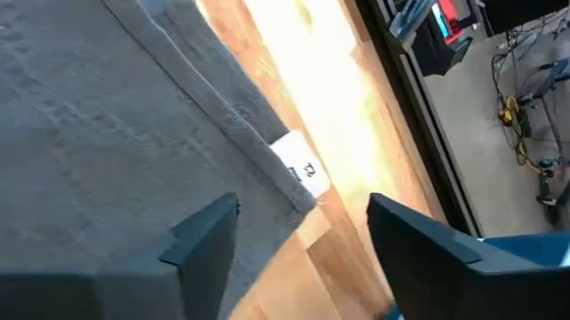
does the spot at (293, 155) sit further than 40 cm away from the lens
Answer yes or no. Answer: no
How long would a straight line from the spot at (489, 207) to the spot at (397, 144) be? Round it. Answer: roughly 181 cm
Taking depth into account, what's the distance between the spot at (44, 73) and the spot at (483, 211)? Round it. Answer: roughly 198 cm
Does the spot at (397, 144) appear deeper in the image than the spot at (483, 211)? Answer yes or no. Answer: no
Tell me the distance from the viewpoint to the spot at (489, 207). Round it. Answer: roughly 167 cm
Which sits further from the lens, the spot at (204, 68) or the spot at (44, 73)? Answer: the spot at (204, 68)
